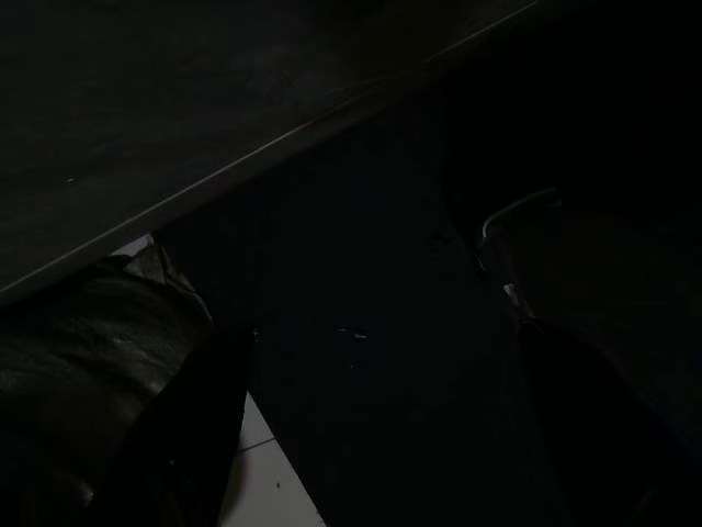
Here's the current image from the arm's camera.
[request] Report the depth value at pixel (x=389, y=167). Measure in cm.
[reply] 62.5
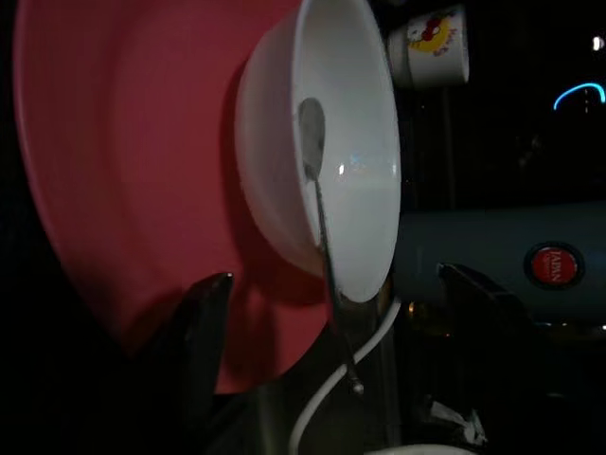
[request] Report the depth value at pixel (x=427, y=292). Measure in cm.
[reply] 43.4
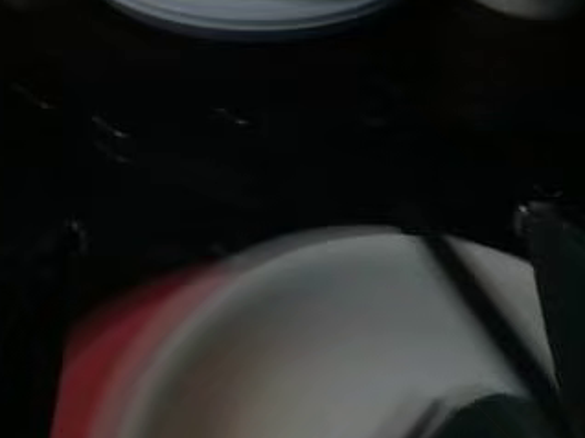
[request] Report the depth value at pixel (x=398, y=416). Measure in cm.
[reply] 22.5
